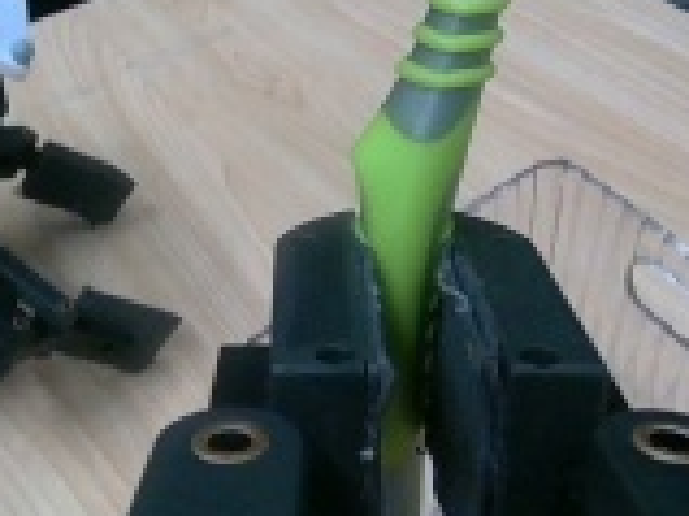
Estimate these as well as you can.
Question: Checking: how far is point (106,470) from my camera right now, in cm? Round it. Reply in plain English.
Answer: The camera is 30 centimeters from point (106,470).

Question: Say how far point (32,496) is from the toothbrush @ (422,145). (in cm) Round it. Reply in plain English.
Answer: approx 24 centimeters

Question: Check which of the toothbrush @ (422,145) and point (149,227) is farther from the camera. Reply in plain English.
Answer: That would be point (149,227).

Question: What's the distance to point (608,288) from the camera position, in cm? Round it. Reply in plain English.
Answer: I'd estimate 22 centimeters.

